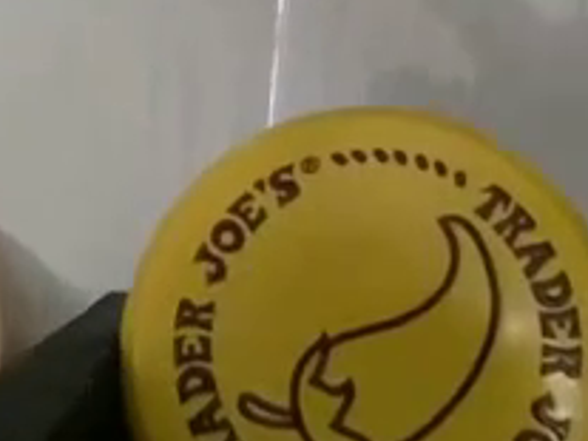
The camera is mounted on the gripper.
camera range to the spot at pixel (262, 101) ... 23 cm
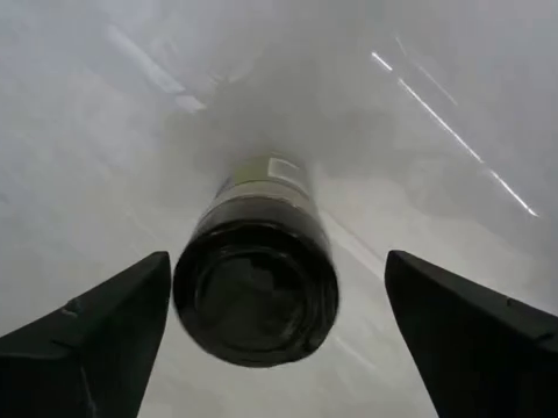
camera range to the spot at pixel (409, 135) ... 19 cm
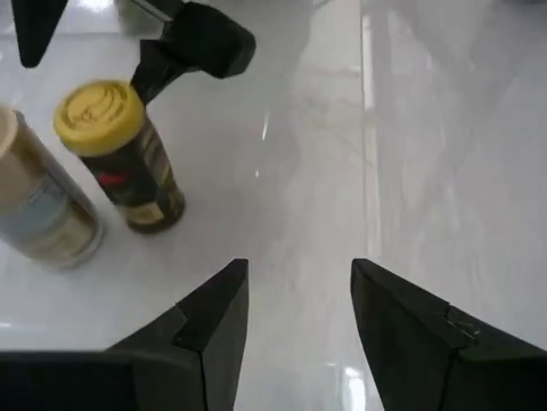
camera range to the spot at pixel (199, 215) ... 29 cm
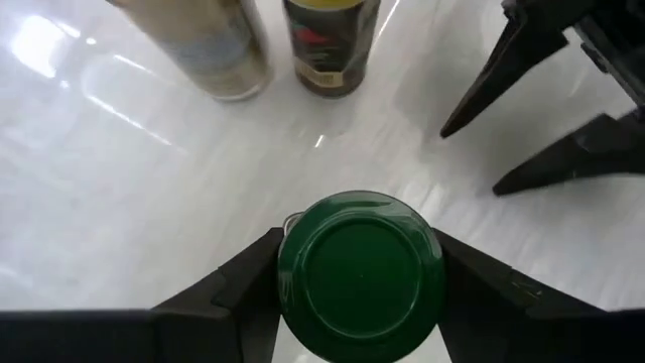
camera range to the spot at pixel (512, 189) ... 19 cm
